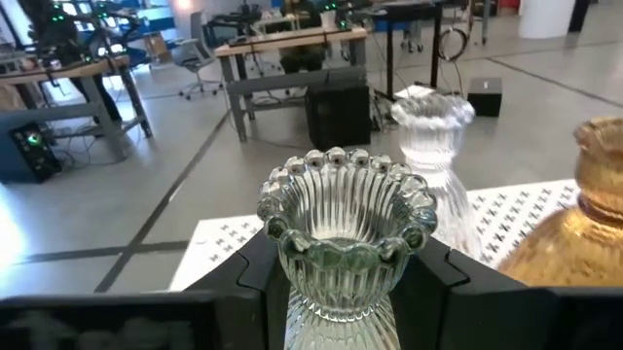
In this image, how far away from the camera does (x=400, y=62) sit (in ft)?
14.436

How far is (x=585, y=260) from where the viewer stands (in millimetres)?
126

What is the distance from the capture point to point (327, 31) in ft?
8.395

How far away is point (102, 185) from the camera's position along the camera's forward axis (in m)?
2.508

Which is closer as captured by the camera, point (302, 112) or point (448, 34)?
point (448, 34)

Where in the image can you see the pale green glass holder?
(346, 233)

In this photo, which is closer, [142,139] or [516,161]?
[516,161]

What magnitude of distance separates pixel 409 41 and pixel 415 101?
543.4 centimetres

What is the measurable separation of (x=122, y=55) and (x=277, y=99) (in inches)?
60.45

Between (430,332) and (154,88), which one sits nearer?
(430,332)

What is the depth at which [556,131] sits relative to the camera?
2360 mm

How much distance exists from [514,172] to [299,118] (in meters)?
2.019

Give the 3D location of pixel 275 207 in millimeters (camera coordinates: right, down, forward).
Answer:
(-8, 8, 75)

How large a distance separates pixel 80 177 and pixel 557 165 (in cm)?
360.8

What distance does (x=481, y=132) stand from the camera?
2513 millimetres

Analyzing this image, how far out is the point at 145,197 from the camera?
226.8 centimetres

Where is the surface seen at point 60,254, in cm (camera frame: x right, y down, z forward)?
(-144.2, 47.3, 181.0)

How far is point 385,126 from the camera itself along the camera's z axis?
286.3cm
